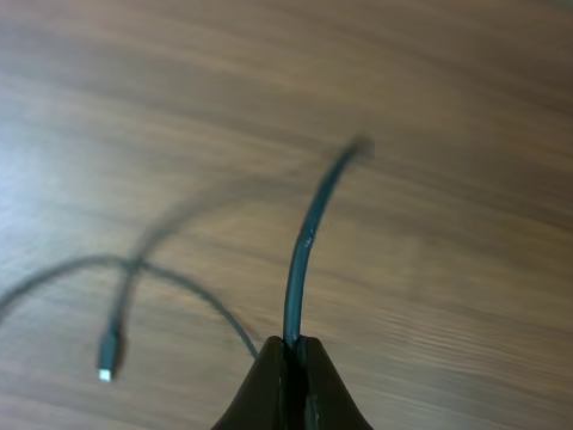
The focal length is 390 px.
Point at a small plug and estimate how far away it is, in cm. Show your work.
Pixel: (111, 338)
Endpoints: (105, 381), (112, 330)
Span in pixels = √((112 − 105)² + (381 − 330)²) = 51 px
Actual span ≈ 3.4 cm
Distance from the camera = focal length × actual span / span in pixels = 390 × 3.4 / 51 = 26.0 cm
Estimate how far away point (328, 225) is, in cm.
31.3
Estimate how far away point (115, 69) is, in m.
0.32
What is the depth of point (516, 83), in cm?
37.2
